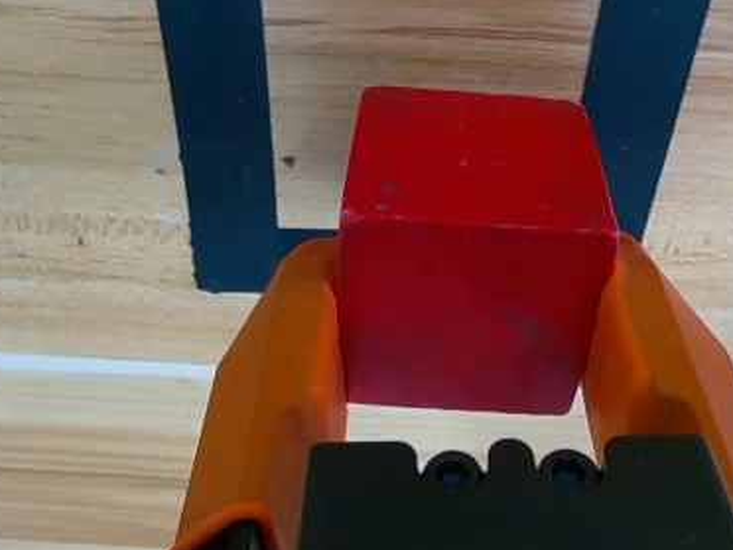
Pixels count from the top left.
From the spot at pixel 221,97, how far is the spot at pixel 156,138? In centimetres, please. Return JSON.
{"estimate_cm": 1.8}

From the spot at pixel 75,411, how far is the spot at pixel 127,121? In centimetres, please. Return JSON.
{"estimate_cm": 9.9}

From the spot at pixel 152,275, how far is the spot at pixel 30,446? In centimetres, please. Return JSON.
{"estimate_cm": 8.5}

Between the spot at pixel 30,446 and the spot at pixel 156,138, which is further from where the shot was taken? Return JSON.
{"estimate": "spot at pixel 30,446"}

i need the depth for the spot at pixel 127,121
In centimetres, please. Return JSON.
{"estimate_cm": 16.1}

